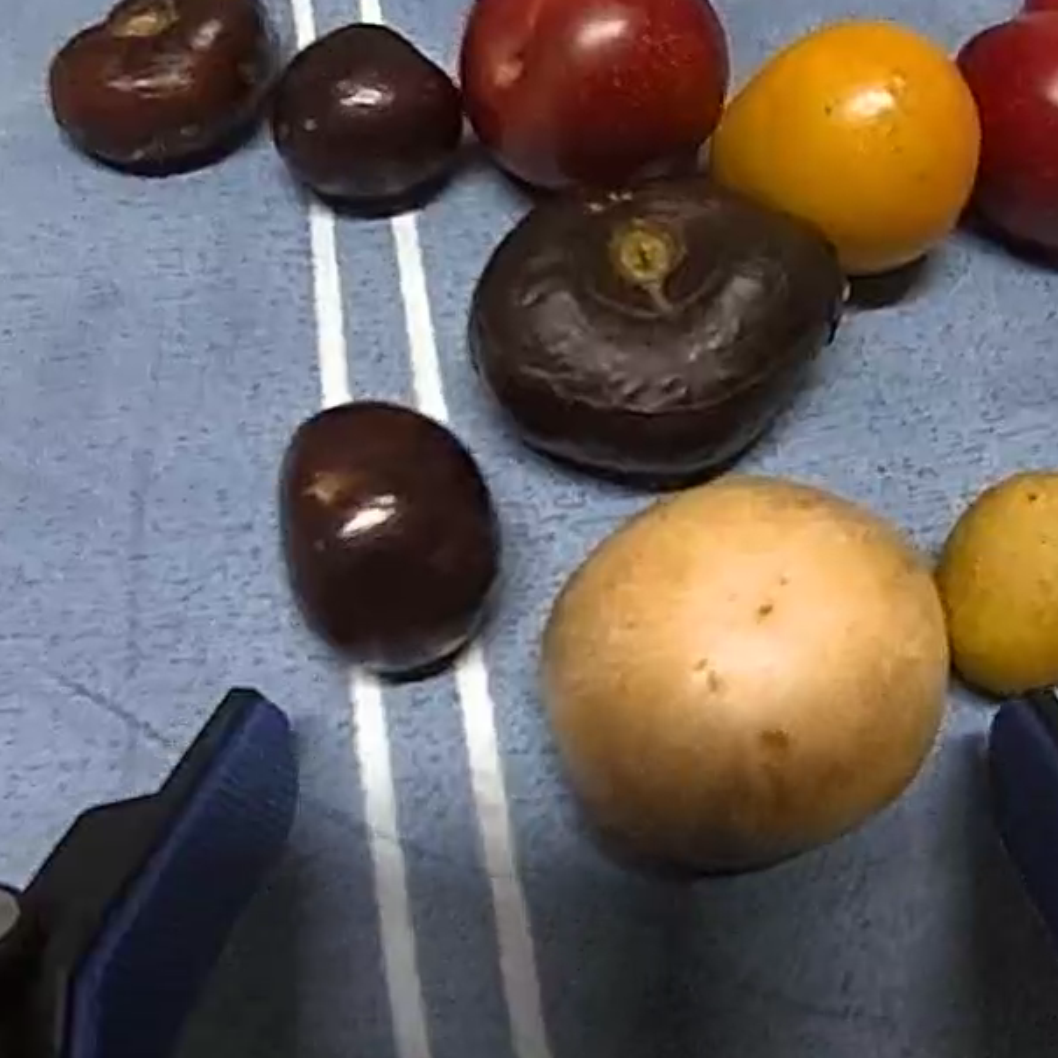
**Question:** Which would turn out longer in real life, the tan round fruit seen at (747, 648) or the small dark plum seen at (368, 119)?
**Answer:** the tan round fruit

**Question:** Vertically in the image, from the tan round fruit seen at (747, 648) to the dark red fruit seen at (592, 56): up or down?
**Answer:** up

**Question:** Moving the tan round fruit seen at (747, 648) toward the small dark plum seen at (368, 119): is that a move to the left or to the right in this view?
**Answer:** left

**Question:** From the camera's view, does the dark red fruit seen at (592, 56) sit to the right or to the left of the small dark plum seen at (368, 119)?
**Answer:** right

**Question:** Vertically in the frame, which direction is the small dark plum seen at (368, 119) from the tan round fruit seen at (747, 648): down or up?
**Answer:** up

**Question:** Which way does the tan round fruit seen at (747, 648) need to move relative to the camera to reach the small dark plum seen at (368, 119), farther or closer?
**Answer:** farther

